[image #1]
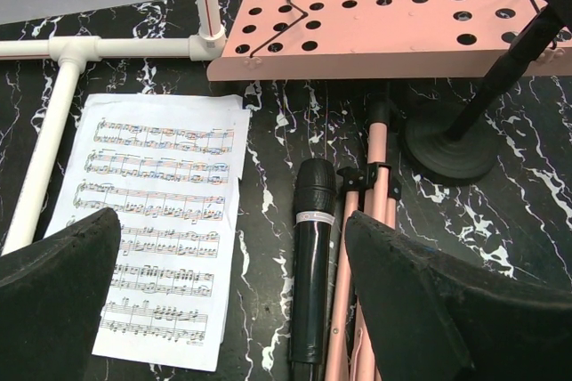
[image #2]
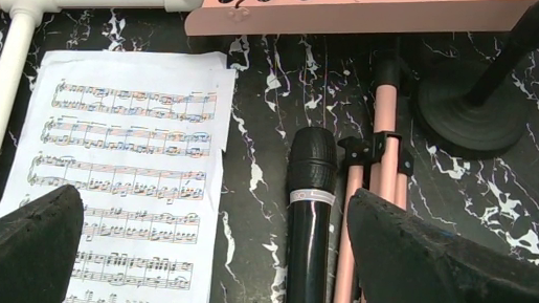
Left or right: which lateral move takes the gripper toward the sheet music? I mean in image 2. Left
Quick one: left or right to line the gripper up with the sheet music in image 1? Left
